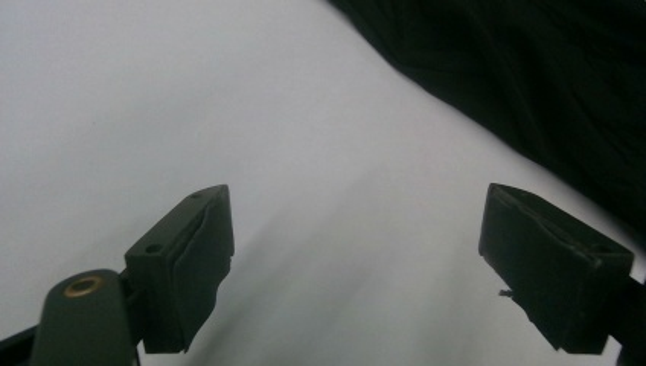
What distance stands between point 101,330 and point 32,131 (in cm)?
12.6

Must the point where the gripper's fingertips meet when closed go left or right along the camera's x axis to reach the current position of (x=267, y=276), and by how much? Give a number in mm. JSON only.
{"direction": "left", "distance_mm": 31}

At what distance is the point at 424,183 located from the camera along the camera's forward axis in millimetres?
157

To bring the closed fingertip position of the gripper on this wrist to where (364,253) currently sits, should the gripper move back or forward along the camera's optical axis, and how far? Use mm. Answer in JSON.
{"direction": "forward", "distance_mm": 23}

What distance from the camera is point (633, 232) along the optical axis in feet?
0.549

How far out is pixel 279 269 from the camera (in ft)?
0.410

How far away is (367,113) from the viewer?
0.566 ft

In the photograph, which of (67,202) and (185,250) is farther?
(67,202)

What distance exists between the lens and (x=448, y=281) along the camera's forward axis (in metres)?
0.135

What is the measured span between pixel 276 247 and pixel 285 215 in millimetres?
14

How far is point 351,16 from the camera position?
0.210m

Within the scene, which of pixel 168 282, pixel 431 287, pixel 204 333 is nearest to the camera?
pixel 168 282

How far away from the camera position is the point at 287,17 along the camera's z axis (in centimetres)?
19.8

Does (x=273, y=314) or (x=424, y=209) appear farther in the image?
(x=424, y=209)

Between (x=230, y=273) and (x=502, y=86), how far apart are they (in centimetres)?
17.1

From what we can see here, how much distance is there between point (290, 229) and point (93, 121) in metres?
0.097

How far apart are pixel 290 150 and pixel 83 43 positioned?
115 millimetres

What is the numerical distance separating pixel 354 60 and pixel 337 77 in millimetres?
19

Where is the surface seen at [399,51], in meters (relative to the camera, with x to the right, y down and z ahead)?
(0.046, -0.079, 0.196)

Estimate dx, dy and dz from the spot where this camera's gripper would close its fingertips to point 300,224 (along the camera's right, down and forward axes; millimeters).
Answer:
(-19, 15, 24)

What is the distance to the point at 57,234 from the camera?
0.116m

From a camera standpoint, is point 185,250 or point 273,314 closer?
point 185,250

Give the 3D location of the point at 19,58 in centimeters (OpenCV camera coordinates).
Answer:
(-13.8, -5.6, 14.9)

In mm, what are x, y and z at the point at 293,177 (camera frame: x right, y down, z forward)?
(-13, -2, 145)

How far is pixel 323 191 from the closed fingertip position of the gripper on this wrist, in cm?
3.5

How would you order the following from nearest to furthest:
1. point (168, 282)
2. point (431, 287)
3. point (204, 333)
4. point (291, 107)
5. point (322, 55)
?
point (168, 282)
point (204, 333)
point (431, 287)
point (291, 107)
point (322, 55)

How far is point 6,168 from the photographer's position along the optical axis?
12.4 cm
